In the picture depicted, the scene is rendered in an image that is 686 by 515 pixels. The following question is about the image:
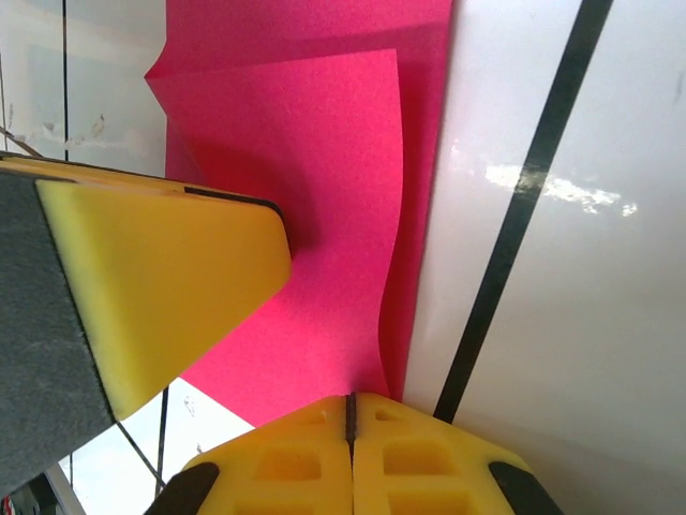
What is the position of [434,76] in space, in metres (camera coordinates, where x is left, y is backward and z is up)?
(-0.016, -0.073, 0.032)

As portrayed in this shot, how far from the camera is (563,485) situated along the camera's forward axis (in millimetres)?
69

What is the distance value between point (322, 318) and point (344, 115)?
4.4cm

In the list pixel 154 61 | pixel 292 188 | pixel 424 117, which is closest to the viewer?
pixel 424 117

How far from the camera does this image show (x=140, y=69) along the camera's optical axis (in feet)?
0.46

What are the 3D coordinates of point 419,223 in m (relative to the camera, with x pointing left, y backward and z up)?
(-0.014, -0.079, 0.007)

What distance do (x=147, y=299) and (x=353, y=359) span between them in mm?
47

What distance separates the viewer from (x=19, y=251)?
0.182 ft

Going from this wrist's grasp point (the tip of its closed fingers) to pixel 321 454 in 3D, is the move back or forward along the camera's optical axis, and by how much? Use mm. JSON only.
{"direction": "back", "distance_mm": 26}

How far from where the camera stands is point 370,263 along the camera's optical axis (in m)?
0.09

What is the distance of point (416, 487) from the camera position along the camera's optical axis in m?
0.06

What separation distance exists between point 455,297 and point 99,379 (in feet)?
0.19

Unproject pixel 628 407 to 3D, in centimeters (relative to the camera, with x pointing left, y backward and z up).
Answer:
(-4.2, -6.2, -2.1)

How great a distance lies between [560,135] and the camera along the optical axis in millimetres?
63

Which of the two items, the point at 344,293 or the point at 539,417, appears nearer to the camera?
the point at 539,417

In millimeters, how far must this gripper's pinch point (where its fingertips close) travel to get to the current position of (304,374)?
18

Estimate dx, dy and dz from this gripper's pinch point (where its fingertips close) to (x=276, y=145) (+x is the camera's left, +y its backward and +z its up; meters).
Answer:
(0.017, -0.003, 0.061)

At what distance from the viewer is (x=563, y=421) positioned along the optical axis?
0.07 m

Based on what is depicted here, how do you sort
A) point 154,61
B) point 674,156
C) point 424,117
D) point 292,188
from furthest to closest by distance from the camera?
1. point 154,61
2. point 292,188
3. point 424,117
4. point 674,156

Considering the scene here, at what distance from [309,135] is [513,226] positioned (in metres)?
0.04

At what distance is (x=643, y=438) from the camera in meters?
0.06

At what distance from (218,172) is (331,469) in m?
0.08

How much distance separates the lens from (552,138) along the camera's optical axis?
63 mm

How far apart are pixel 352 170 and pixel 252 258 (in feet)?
0.09

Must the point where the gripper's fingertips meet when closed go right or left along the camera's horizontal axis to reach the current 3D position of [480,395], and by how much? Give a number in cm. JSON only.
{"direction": "right", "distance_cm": 2.3}

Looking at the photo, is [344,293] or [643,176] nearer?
[643,176]

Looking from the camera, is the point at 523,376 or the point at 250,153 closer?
the point at 523,376
